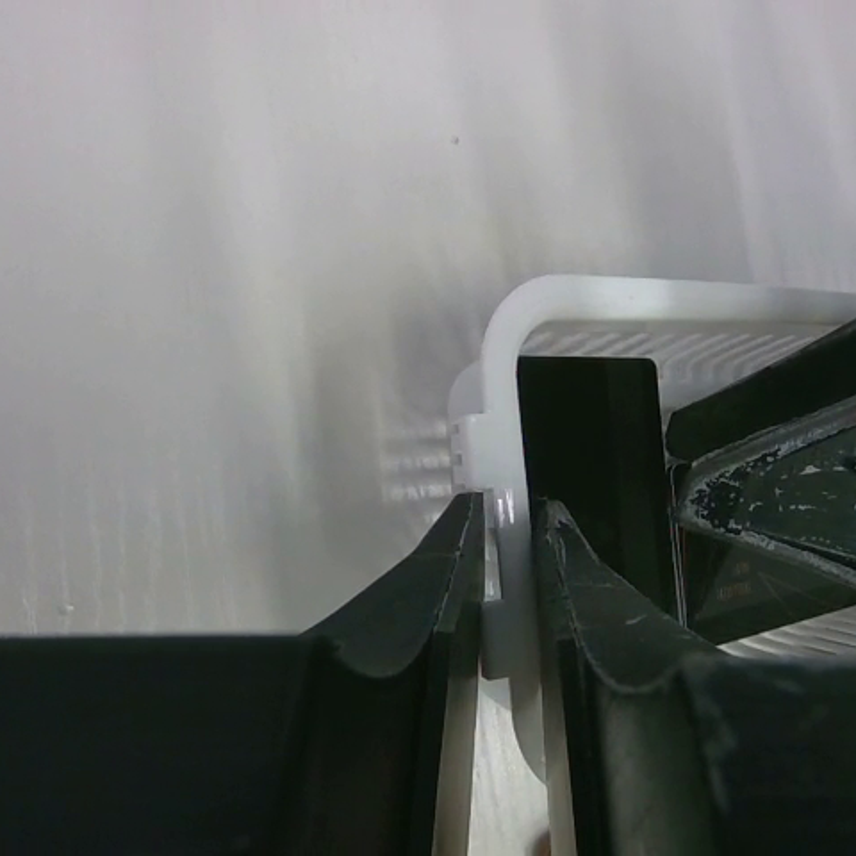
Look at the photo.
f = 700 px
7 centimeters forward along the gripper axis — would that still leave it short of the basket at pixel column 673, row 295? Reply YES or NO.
NO
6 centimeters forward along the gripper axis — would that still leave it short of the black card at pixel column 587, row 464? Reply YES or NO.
NO
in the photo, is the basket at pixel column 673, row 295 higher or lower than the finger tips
In the photo, the basket at pixel column 673, row 295 appears higher than the finger tips.
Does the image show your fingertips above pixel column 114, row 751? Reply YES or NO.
YES.
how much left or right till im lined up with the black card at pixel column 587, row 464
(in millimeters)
About 20 millimeters to the right, I think.
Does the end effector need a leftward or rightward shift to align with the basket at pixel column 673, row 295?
The basket at pixel column 673, row 295? right.
